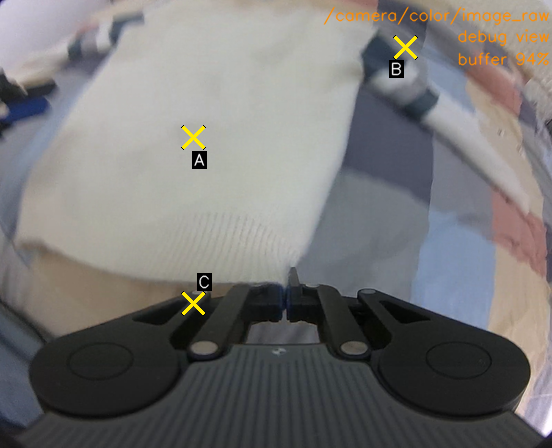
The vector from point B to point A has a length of 0.64 m.
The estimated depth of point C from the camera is 0.08 m.
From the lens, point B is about 0.53 m away.
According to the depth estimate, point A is 0.26 m from the camera.
